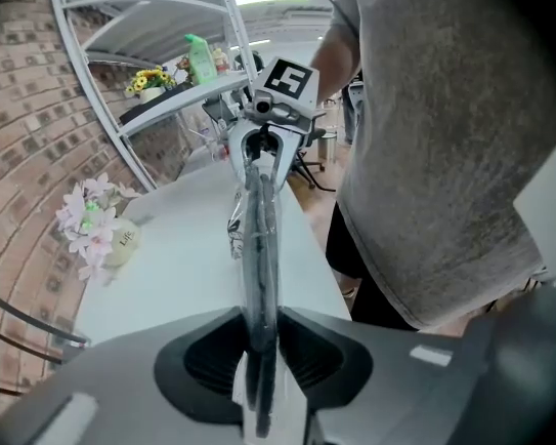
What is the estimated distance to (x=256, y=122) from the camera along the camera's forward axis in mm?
204

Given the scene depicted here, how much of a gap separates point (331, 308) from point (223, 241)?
0.205 metres

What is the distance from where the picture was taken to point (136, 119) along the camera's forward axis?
37.6cm

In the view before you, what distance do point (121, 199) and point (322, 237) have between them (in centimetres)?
117.7

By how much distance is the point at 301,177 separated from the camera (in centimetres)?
170.1

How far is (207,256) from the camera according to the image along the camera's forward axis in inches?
9.85

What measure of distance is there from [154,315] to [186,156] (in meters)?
1.334

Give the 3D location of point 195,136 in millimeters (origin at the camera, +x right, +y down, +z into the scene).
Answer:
(-775, -840, 1252)

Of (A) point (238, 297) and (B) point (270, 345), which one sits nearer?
(B) point (270, 345)

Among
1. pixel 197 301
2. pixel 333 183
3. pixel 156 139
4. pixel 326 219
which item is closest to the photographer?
pixel 197 301

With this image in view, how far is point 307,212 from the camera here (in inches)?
53.32

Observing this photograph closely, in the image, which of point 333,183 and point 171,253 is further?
point 333,183

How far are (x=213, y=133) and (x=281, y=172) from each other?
136.7 centimetres

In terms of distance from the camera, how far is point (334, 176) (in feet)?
5.396

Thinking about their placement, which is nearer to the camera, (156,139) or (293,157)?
(293,157)

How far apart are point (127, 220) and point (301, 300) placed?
43.7 cm

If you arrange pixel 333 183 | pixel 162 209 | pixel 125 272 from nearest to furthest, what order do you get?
pixel 125 272, pixel 162 209, pixel 333 183

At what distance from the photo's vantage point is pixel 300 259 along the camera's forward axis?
228 mm

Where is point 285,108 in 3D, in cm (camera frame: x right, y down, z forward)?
(1.4, -16.1, 19.2)

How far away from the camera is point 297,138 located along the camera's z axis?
0.212 meters

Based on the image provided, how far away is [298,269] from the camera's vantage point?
0.716ft

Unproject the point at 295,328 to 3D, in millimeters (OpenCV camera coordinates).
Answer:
(11, 61, 79)

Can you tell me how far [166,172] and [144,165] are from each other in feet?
0.647
